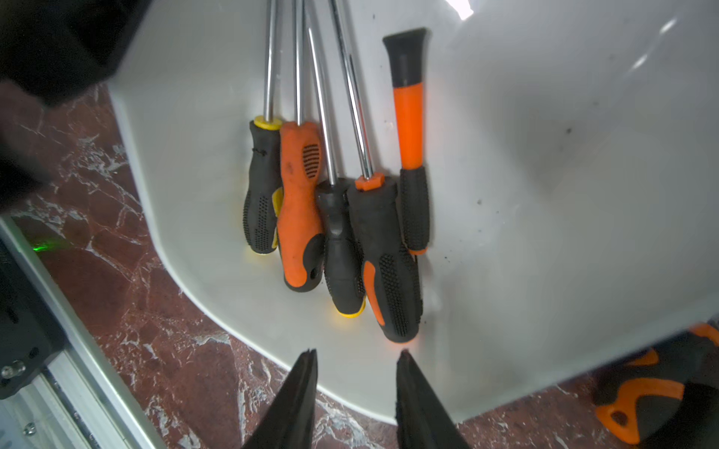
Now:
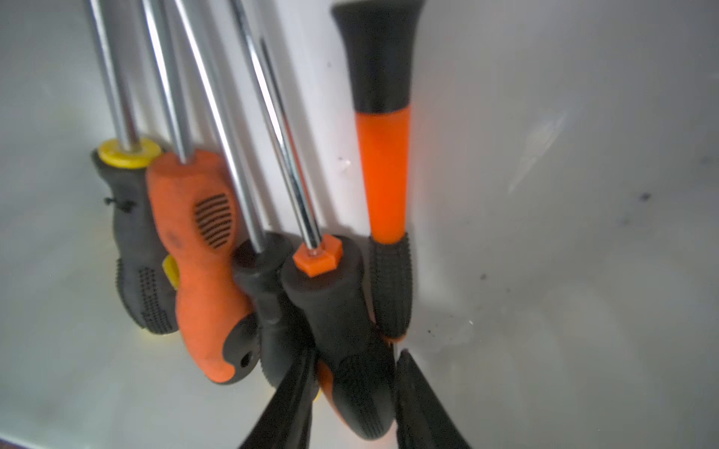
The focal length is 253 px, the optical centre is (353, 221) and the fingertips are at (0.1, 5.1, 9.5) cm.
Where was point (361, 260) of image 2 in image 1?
[395, 184]
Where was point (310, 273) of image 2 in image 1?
[365, 188]
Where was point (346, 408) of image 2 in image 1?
[386, 299]
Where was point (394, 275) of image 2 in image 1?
[416, 193]
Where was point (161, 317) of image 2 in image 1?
[265, 235]
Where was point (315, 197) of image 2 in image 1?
[370, 147]
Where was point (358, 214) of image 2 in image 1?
[394, 159]
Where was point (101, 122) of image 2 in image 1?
[254, 107]
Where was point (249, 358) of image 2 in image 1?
[315, 273]
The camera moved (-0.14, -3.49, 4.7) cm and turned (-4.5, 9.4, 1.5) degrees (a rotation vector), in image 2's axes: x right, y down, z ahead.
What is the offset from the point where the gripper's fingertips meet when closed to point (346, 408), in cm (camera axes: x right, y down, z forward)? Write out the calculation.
Same point in image 1: (386, 299)
Lens distortion: small
Without the rotation = (386, 299) rotated by (4.5, -9.4, -1.5) degrees = (346, 277)
Parallax in y = 277 − 408 = -131 px
Pixels from centre = 277 − 221 = 56 px
Depth = (focal length × move down − pixels from centre × move ahead) / parallax = (253 × (-3.49) − 56 × 4.7) / (-131) = (-882.97 − 263.2) / (-131) = -1146.17 / (-131) = 8.7 cm
Right of the camera ≈ -0.2 cm
Down from the camera ≈ 6.0 cm
Offset = (right, down, depth) − fingertips = (-0.2, 6.0, 8.7) − (0.1, 5.1, 9.5) = (-0.3, 0.9, -0.8) cm
Between the fingers? yes
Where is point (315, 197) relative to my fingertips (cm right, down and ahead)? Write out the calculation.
Same point in image 1: (370, 147)
Lens distortion: small, but non-square pixels can throw off triangulation
Depth by eye ≈ 8.2 cm
Right of the camera = (x − centre x) × depth / focal length = (315 − 353) × 8.2 / 253 = -1.2 cm
Down from the camera = (y − centre y) × depth / focal length = (197 − 221) × 8.2 / 253 = -0.8 cm
Offset = (right, down, depth) − fingertips = (-1.2, -0.8, 8.2) − (0.1, 5.1, 9.5) = (-1.3, -5.9, -1.3) cm
Between the fingers? no
